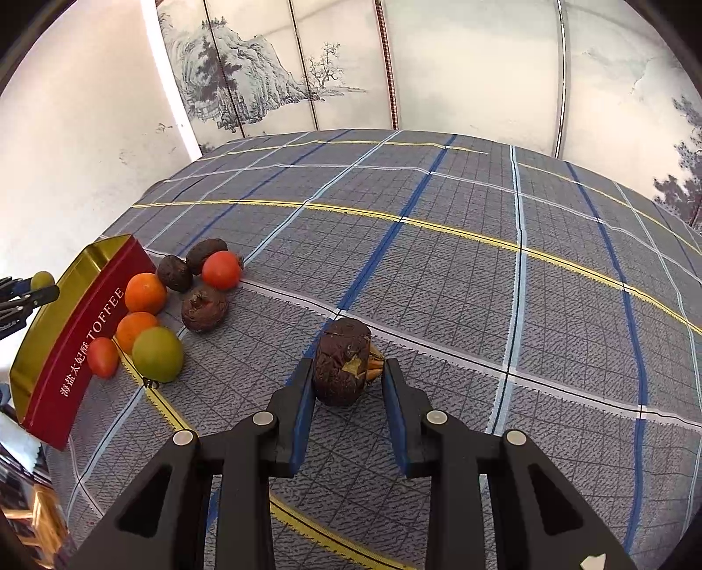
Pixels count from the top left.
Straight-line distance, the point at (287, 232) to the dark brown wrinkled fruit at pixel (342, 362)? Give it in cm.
about 16.5 cm
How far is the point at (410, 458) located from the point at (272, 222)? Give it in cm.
about 24.0 cm
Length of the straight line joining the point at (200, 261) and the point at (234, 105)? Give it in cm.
about 140.8 cm
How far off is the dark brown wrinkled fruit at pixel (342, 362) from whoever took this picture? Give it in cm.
about 10.2 cm
